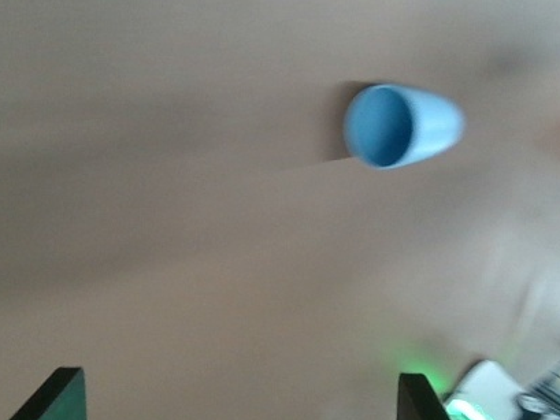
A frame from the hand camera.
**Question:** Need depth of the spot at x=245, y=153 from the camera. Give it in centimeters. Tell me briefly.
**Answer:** The camera is separated from the spot at x=245, y=153 by 44.8 centimeters.

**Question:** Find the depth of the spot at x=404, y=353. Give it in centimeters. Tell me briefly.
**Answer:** The spot at x=404, y=353 is at a depth of 80.2 centimeters.

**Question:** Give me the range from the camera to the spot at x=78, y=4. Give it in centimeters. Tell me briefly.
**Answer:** The camera sees the spot at x=78, y=4 at a depth of 31.6 centimeters.

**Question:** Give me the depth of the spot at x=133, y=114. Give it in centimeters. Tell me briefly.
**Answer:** The camera sees the spot at x=133, y=114 at a depth of 36.8 centimeters.

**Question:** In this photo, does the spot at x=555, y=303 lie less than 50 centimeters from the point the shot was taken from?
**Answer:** no

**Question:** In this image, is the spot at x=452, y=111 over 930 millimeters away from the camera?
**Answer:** no

